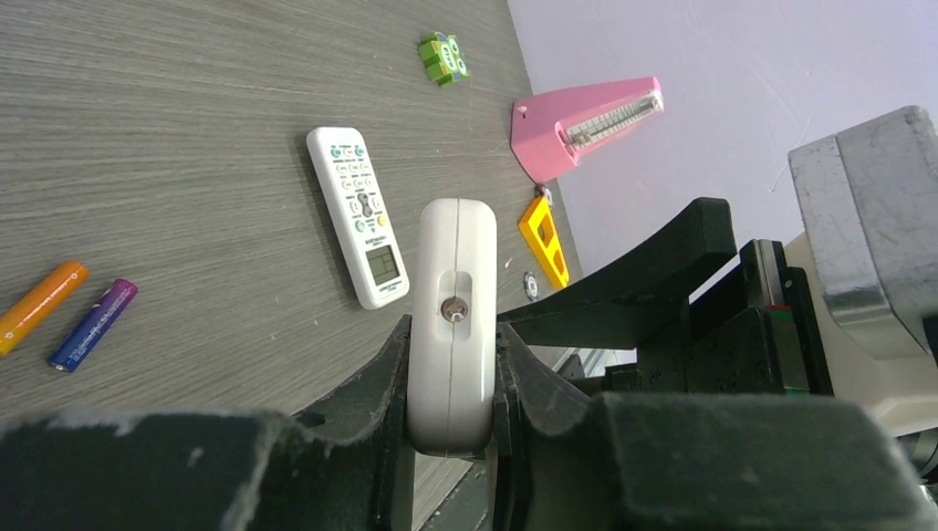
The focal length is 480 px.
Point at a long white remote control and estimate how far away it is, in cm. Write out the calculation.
Pixel: (346, 177)
Endpoints: (330, 127), (388, 302)
Size in pixels = √((388 − 330)² + (302 − 127)²) = 184 px
True size ≈ 13.0 cm
Distance = focal length × true size ÷ size in pixels = 480 × 13.0 ÷ 184 = 33.9 cm
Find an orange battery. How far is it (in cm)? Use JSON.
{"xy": [56, 287], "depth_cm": 19.2}
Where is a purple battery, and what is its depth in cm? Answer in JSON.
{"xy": [66, 358], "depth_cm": 19.0}
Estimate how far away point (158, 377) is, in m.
0.225
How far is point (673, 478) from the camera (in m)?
0.033
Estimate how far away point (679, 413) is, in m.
0.034
